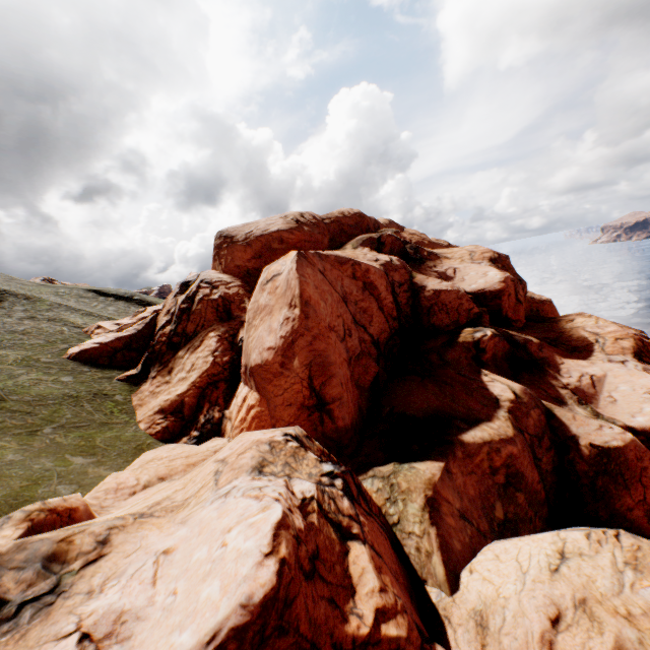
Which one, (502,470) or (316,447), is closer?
(316,447)

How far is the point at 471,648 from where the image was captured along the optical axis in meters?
8.61

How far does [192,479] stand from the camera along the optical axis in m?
12.3

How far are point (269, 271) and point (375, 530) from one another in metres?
17.7

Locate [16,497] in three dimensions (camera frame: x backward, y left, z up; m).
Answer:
(-15.41, 14.61, -8.16)

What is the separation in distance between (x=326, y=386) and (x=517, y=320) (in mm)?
24642

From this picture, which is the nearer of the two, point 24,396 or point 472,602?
point 472,602

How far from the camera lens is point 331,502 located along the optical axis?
31.4 feet

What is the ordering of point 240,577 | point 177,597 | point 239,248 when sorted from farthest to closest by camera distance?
point 239,248, point 177,597, point 240,577

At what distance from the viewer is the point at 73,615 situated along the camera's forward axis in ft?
23.0

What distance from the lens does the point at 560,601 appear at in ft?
26.0

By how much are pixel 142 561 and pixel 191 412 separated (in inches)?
721

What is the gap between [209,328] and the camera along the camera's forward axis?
2903cm

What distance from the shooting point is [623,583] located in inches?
311

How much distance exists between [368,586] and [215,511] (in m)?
4.34

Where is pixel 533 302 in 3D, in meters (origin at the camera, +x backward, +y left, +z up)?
(-41.78, -26.83, 2.94)

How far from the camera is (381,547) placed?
9.67 metres

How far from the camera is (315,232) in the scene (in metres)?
36.1

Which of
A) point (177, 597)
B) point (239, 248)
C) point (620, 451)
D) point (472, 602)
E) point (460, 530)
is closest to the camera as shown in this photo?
point (177, 597)

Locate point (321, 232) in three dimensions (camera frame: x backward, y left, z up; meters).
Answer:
(-36.81, 0.40, 10.53)

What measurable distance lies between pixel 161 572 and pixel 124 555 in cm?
197

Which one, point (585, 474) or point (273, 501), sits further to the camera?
point (585, 474)

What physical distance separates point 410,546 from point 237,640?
809 cm
